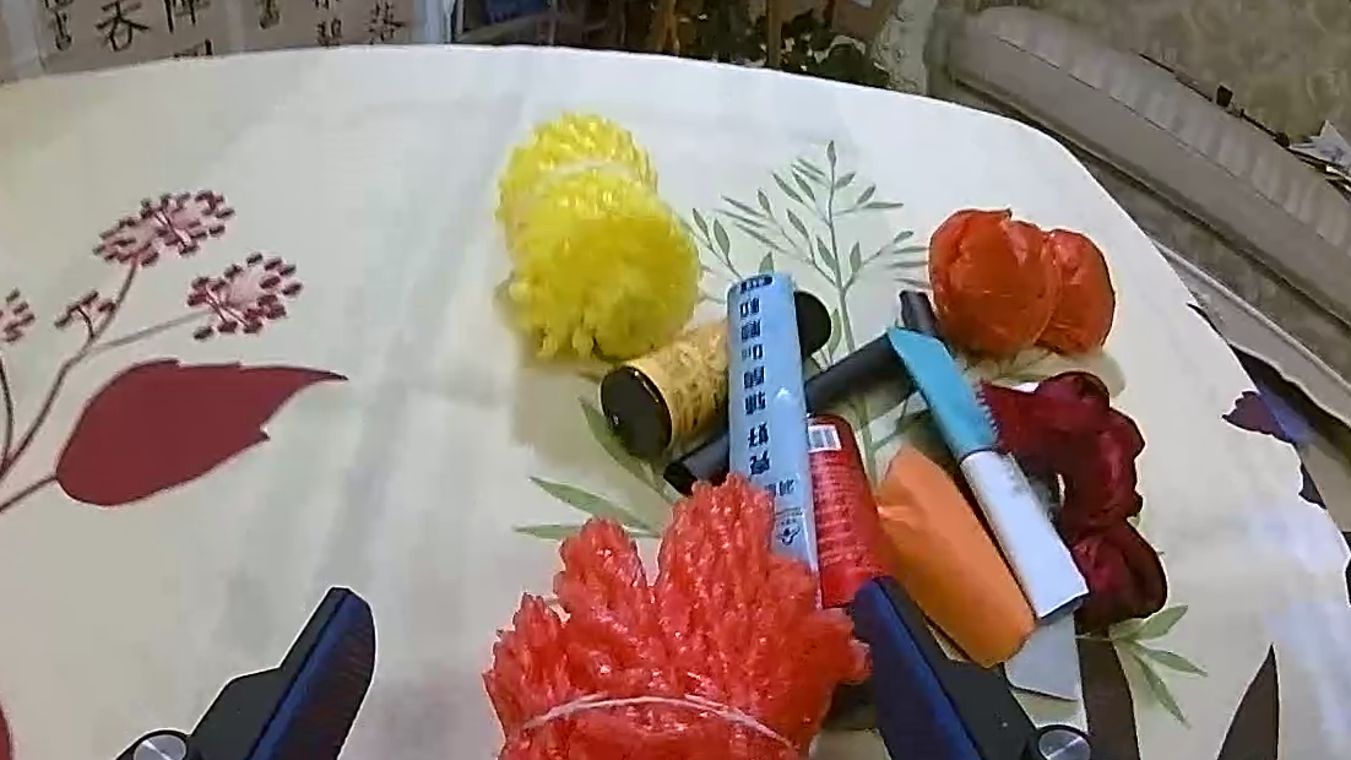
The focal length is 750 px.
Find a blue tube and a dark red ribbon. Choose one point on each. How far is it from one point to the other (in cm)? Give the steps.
Blue tube: at (770, 413), depth: about 16.4 cm
Dark red ribbon: at (1091, 488), depth: about 15.4 cm
Offset in the image plane: about 8.3 cm
Depth offset = 16.4 - 15.4 = 1.0 cm
Total distance = sqrt(offset in the image plane^2 + depth offset^2) = sqrt(8.3^2 + 1.0^2) = 8.4 cm
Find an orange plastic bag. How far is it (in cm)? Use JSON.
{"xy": [1018, 280], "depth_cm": 20.4}
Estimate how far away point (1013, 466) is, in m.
0.167
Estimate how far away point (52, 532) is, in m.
0.152
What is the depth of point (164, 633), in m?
0.140
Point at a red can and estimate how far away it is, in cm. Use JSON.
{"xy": [845, 513], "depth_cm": 15.3}
